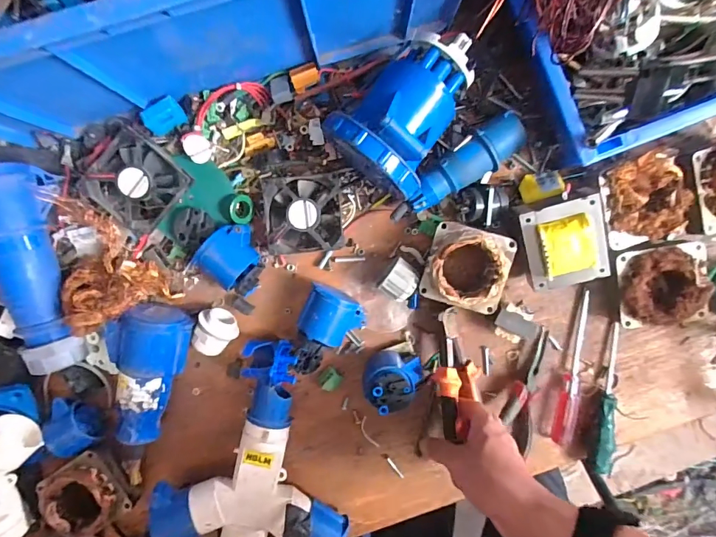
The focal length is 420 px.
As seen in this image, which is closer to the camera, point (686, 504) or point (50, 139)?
point (50, 139)

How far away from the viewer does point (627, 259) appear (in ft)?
1.422

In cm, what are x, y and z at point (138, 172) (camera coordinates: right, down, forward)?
(-22.2, -9.7, 42.0)

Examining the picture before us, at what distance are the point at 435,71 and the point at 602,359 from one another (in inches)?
14.22

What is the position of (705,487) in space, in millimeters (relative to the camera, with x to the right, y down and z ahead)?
(1007, 637, 1250)

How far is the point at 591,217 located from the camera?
40.2cm

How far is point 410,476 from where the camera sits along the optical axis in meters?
0.495

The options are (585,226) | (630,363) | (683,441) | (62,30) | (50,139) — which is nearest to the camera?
(62,30)

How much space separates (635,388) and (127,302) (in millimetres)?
567

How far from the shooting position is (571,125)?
37.8 centimetres

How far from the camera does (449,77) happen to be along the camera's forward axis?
1.250ft

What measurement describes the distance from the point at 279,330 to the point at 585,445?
0.370 m

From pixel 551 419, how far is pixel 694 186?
282mm

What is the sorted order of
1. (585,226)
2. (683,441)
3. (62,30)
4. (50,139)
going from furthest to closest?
(683,441) → (50,139) → (585,226) → (62,30)

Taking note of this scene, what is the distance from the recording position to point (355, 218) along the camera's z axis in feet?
1.536

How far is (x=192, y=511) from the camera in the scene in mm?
428

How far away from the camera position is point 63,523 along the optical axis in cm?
44.6

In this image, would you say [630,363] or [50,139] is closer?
[50,139]

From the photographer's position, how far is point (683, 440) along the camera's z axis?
1.200 meters

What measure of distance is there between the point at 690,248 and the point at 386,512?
43.6cm

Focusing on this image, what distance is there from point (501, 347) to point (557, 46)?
30.2 centimetres

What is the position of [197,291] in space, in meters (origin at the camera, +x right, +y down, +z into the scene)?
(-0.183, 0.026, 0.475)

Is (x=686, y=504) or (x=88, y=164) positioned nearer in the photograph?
(x=88, y=164)
